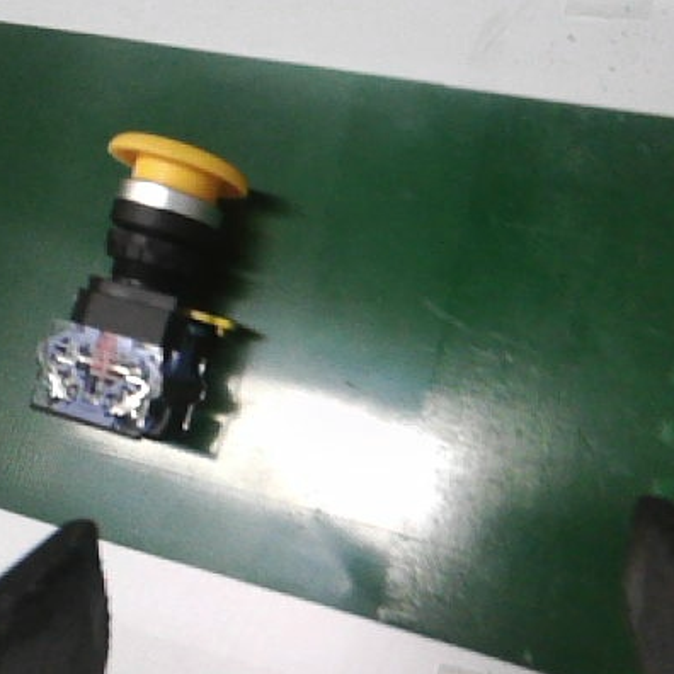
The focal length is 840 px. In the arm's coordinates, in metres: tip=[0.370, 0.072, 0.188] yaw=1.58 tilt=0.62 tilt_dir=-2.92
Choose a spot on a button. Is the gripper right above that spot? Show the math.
Button: at (143, 288)
Where the gripper would land: (437, 565)
Error right in the image ~ -0.070 m
Error up in the image ~ 0.071 m
Image right, in the arm's axes = (cos(yaw), sin(yaw)) = (cos(1.58), sin(1.58)) = (-0.009, 1.000)
Image up, in the arm's axes = (-sin(yaw), cos(yaw)) = (-1.000, -0.009)
Move = error right * image right + error up * image up = -0.070 * (-0.009, 1.000) + 0.071 * (-1.000, -0.009) = (-0.070, -0.071) m
Goal = tip + move = (0.370, 0.072) + (-0.070, -0.071) = (0.300, 0.001) m
Length of the move = sqrt((-0.070)**2 + (-0.071)**2) = 0.100 m
Lined up (within 0.02 m)? 0.100 >= 0.02, so no
